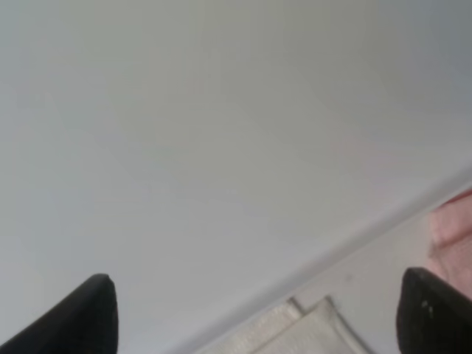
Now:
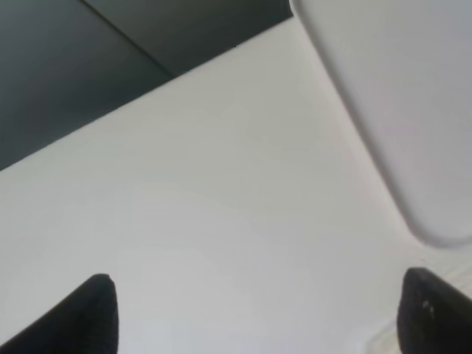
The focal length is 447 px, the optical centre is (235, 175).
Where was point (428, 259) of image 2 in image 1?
out of view
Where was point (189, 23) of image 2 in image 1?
out of view
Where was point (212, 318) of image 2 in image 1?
out of view
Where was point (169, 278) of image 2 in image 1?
out of view
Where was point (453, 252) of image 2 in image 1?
out of view
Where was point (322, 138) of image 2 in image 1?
out of view
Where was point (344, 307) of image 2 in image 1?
out of view
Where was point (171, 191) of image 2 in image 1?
out of view
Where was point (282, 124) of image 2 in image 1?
out of view
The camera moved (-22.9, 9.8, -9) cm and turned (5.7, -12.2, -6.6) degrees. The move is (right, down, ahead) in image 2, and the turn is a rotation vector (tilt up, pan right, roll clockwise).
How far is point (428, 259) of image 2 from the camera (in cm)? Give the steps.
Same point in image 1: out of view, so can't triangulate
Depth ≈ 35.4 cm
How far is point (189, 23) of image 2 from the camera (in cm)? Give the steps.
Same point in image 1: out of view, so can't triangulate
Depth ≈ 56.7 cm
